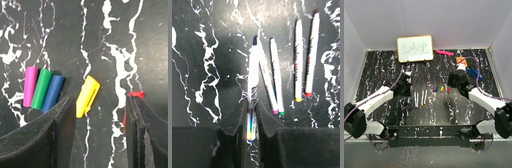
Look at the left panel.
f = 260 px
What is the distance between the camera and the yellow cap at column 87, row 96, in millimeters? 253
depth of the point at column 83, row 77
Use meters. 0.265
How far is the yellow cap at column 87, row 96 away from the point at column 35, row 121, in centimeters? 15.1
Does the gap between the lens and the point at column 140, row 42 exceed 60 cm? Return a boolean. false
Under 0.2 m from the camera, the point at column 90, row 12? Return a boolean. false
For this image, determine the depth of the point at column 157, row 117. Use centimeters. 10.4
